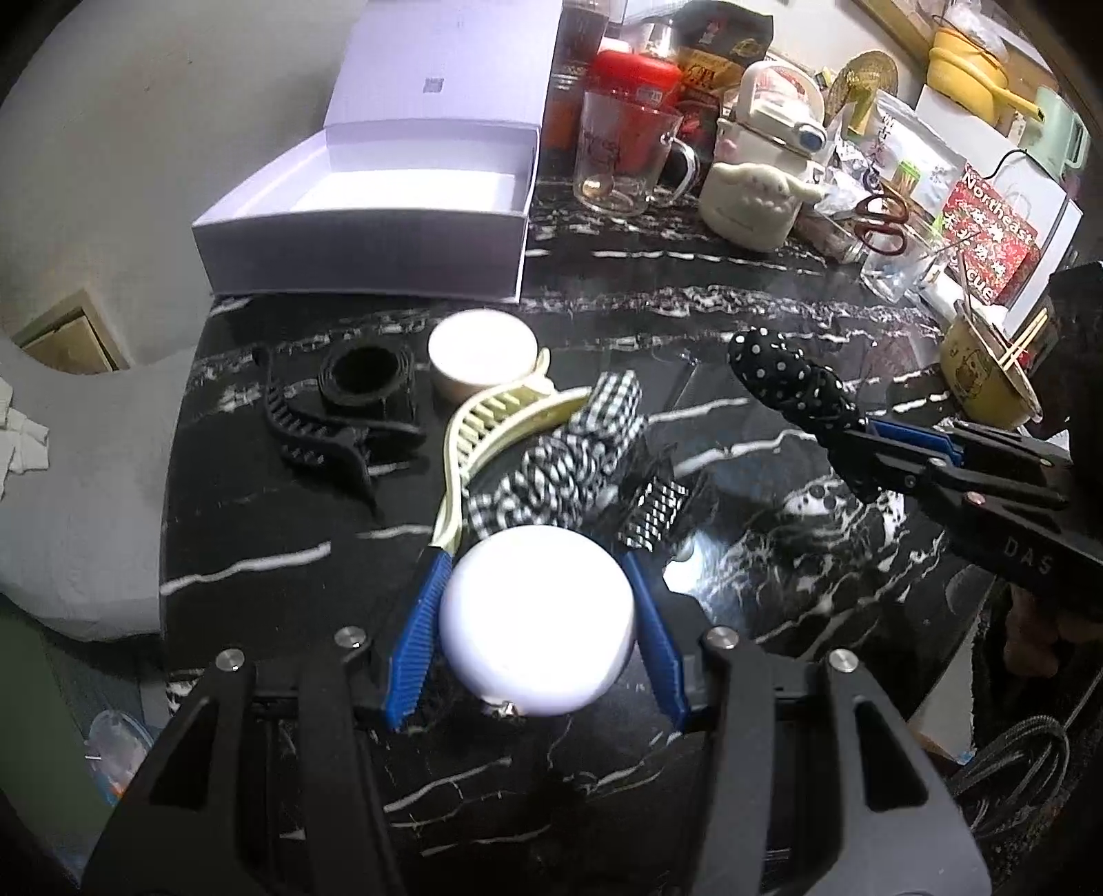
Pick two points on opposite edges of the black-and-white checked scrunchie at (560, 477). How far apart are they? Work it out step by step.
Physical size ≈ 2.9 cm
Opposite edges: (540, 438), (595, 499)
Apparent size = √((595 − 540)² + (499 − 438)²) = 82 px
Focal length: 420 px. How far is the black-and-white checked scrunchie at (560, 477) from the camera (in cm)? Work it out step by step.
Depth = focal length × physical size ÷ apparent size = 420 × 2.9 ÷ 82 = 14.9 cm
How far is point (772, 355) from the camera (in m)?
0.14
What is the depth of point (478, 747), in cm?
11.6
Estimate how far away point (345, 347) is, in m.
0.17
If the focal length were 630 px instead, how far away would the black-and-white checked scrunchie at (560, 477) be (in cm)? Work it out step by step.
Depth = focal length × physical size ÷ apparent size = 630 × 2.9 ÷ 82 = 22.3 cm
